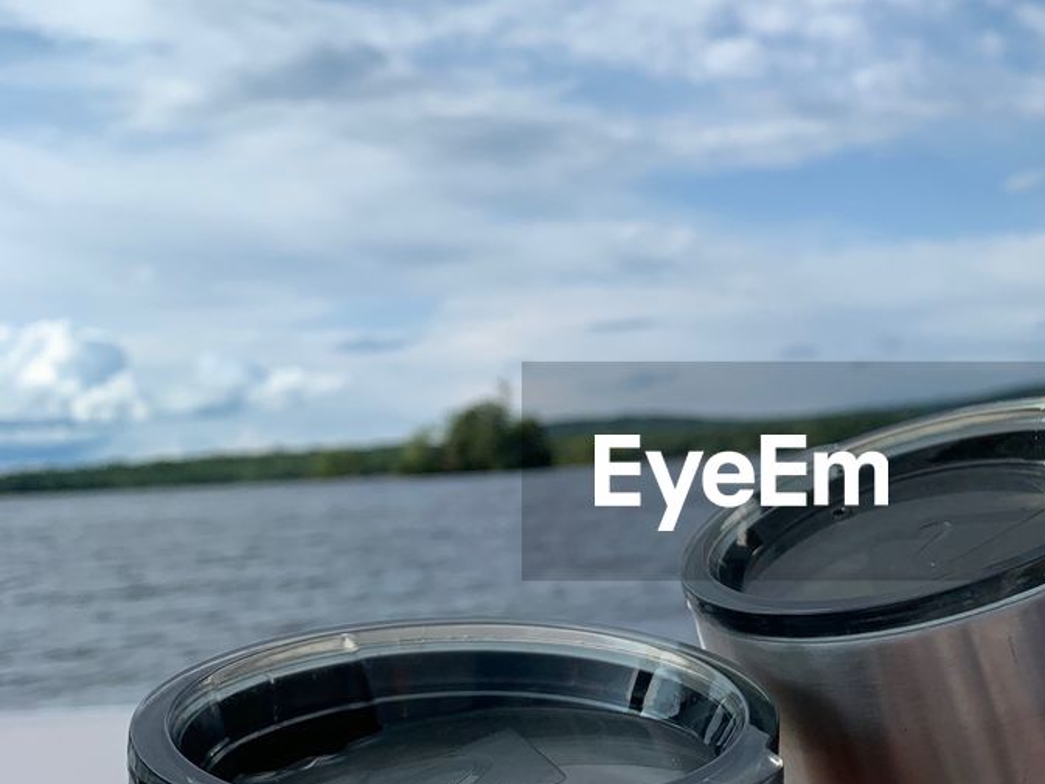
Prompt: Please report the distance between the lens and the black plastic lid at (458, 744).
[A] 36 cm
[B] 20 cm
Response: [A]

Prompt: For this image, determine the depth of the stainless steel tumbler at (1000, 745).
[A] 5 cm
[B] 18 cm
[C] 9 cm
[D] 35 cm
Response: [D]

